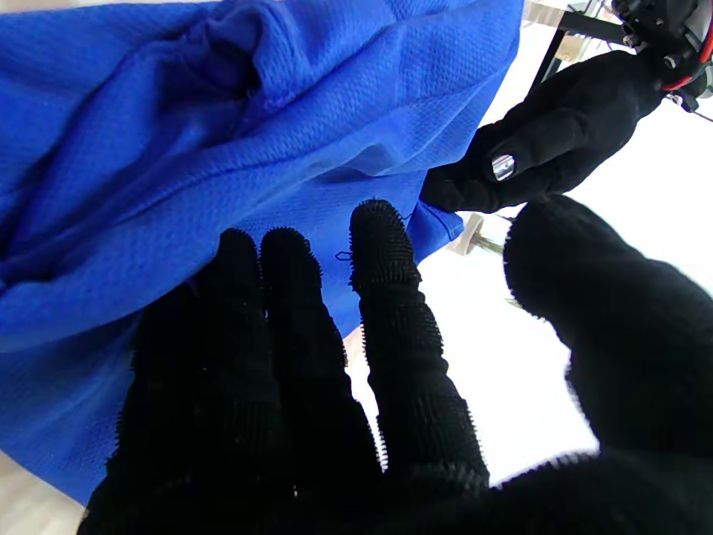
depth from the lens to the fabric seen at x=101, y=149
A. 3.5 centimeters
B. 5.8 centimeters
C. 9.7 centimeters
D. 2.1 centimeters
C.

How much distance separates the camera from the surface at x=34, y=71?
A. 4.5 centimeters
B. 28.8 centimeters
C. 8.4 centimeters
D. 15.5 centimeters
C.

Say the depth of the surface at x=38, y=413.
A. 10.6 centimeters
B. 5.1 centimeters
A.

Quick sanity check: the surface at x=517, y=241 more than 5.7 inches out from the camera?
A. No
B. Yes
A.

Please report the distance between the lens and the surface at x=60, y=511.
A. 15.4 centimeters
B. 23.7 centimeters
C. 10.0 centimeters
A.

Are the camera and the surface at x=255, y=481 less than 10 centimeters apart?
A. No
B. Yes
B.

